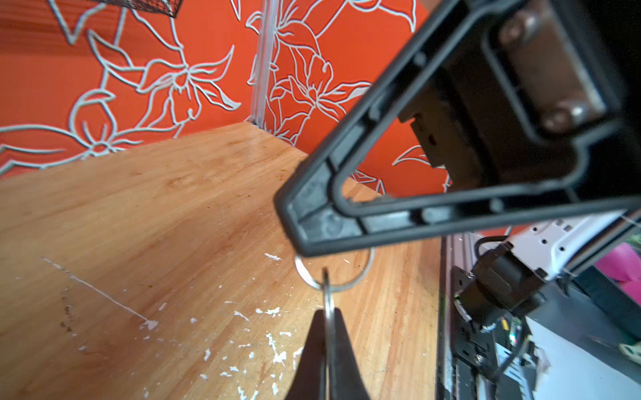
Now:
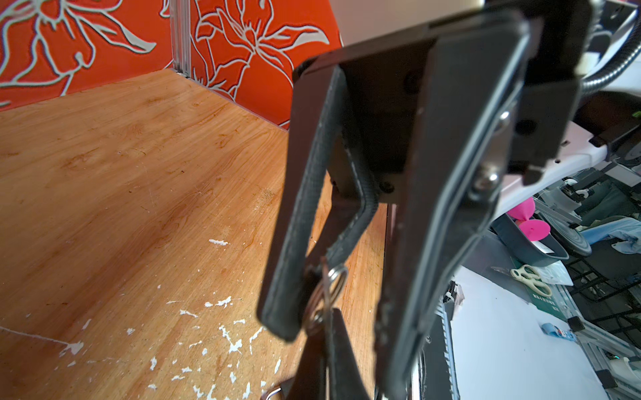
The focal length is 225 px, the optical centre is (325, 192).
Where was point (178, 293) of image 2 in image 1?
[234, 295]
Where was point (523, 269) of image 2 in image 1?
[638, 347]
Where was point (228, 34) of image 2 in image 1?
[295, 94]
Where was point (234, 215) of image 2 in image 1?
hidden
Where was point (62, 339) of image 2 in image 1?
[143, 314]
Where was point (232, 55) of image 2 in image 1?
[296, 109]
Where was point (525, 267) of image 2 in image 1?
[639, 344]
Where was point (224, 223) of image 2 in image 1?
[279, 241]
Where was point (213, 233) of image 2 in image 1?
[268, 248]
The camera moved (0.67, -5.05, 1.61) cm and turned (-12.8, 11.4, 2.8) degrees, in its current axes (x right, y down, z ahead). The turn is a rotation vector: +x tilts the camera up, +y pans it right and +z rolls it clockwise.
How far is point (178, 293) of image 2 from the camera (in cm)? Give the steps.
In image 1: (234, 295)
Lens distortion: small
With the camera's turn undone = (234, 295) rotated by (12.8, -11.4, -2.8) degrees = (191, 251)
Shift in y = 251 − 293 = -42 px
Pixels from centre = 251 − 192 = 59 px
Depth = (focal length × move down − pixels from centre × move ahead) ÷ shift = (225 × (-5.05) − 59 × 1.61) ÷ (-42) = (-1136.25 − 94.99) ÷ (-42) = -1231.24 ÷ (-42) = 29.3 cm
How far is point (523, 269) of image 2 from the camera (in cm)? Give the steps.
In image 1: (638, 347)
Lens distortion: small, but non-square pixels can throw off triangulation
Estimated depth ≈ 62.7 cm
